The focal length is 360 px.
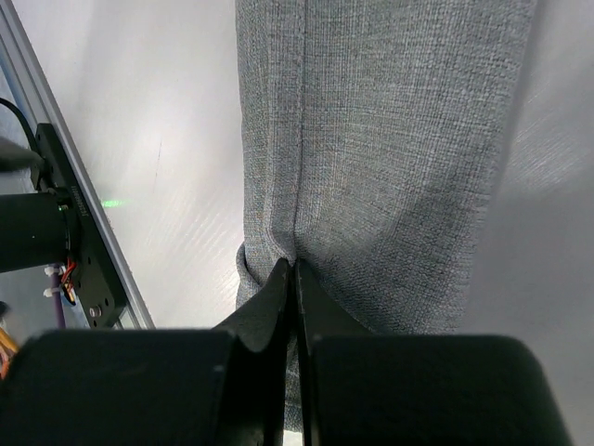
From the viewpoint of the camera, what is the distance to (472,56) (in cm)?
9.8

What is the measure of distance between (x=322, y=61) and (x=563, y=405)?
13.0 cm

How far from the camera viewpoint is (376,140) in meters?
0.123

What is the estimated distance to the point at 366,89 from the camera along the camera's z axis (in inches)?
4.85

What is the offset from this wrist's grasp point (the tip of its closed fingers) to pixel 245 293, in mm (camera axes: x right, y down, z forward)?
(-21, 14, 16)

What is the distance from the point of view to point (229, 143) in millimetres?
180

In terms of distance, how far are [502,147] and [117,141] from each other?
0.248 m

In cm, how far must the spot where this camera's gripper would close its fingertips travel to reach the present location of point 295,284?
3.4

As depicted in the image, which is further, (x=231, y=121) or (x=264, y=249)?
(x=231, y=121)

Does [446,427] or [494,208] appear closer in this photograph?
[446,427]

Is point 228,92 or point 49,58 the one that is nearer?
point 228,92

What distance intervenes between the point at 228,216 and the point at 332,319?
11.5 centimetres

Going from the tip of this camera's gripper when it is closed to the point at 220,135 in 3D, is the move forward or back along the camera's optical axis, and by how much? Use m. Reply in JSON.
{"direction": "forward", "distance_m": 0.034}

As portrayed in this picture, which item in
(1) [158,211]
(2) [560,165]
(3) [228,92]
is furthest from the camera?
(1) [158,211]

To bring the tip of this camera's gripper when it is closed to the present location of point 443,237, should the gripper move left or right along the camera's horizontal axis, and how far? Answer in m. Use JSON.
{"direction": "right", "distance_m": 0.047}

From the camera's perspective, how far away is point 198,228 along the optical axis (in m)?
0.208

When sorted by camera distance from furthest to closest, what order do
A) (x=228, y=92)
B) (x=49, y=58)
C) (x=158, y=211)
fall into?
(x=49, y=58), (x=158, y=211), (x=228, y=92)

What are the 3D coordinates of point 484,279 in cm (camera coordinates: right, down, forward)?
(5.7, 1.7, 11.1)

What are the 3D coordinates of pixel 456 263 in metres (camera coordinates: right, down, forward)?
(0.048, 0.013, 0.111)

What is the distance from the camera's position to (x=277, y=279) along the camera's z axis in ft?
0.385

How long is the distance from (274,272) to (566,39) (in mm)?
105

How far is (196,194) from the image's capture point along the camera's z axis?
8.04 inches

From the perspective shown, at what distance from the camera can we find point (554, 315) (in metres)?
0.100

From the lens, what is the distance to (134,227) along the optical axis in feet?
0.856

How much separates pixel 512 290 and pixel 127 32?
0.255 metres

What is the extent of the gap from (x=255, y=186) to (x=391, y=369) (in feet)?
0.422

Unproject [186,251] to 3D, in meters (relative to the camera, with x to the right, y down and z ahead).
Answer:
(-0.068, 0.017, 0.220)
